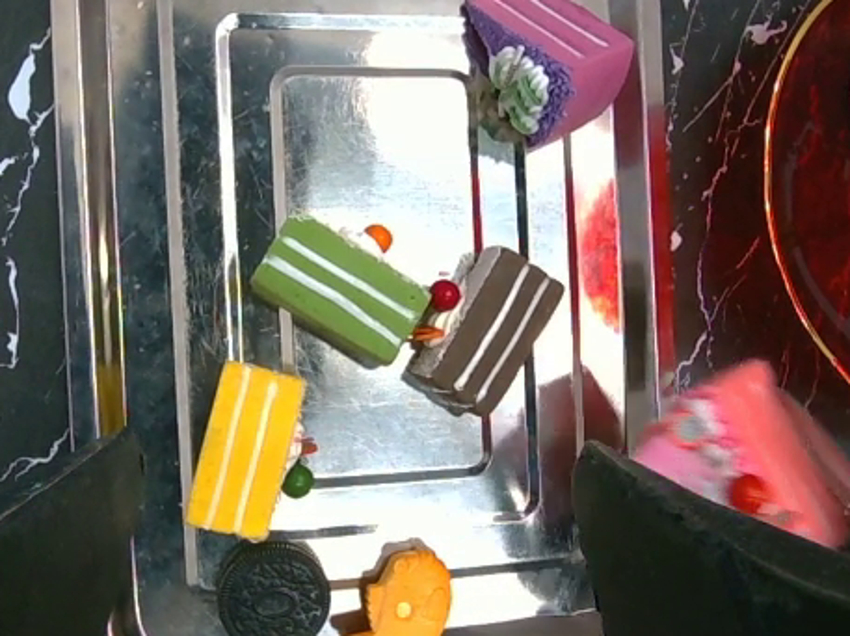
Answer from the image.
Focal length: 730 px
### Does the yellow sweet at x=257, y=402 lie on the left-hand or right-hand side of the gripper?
left

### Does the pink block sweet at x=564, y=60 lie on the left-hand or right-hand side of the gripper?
right

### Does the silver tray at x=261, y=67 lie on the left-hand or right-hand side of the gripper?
left

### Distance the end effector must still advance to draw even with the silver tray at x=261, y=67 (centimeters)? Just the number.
20.8

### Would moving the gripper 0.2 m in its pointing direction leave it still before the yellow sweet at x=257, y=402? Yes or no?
no

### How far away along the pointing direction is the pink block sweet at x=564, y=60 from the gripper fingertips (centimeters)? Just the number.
17.9

